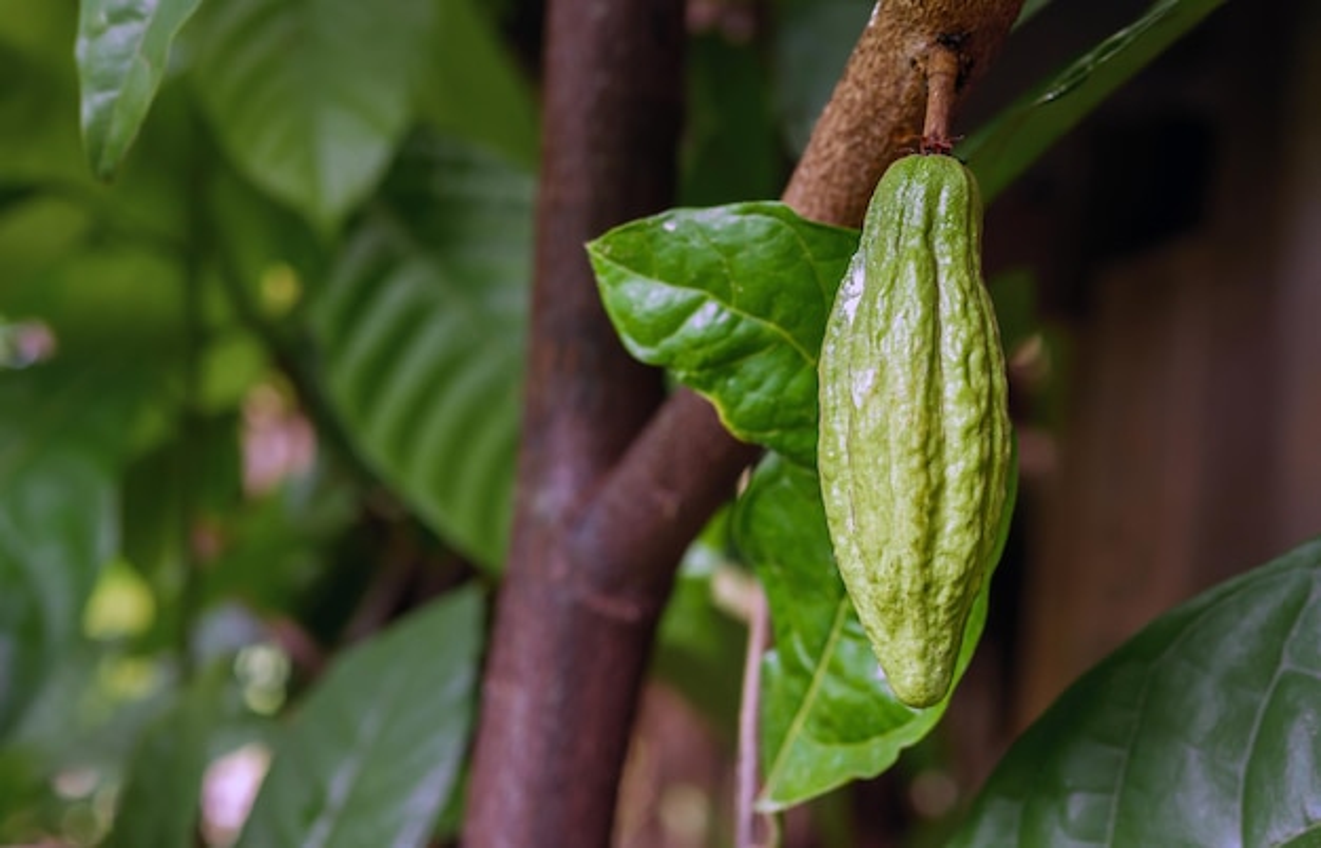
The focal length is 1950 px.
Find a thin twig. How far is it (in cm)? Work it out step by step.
Position in the image: (940, 100)
Opposite edges: (935, 152), (944, 45)
Apparent size = sqrt((944 - 935)^2 + (152 - 45)^2) = 107 px
True size ≈ 3.0 cm
Depth = focal length * true size / apparent size = 1950 * 3.0 / 107 = 54.7 cm
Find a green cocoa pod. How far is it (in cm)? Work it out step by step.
Position in the image: (916, 425)
Opposite edges: (912, 703), (921, 155)
Apparent size = sqrt((921 - 912)^2 + (703 - 155)^2) = 548 px
True size ≈ 14.5 cm
Depth = focal length * true size / apparent size = 1950 * 14.5 / 548 = 51.6 cm
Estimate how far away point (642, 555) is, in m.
0.775
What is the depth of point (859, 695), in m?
0.687
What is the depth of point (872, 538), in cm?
51.6
